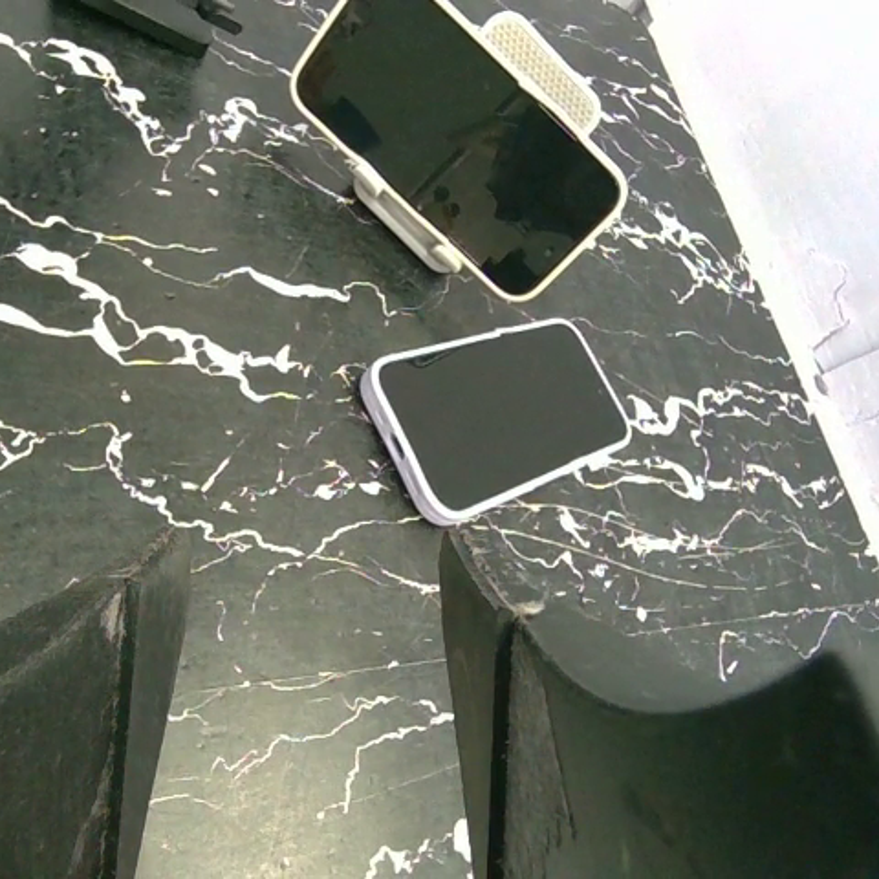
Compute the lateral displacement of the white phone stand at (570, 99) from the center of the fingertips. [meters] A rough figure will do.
Maybe 0.11 m to the right.
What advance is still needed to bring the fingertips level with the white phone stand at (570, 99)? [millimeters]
Approximately 252 mm.
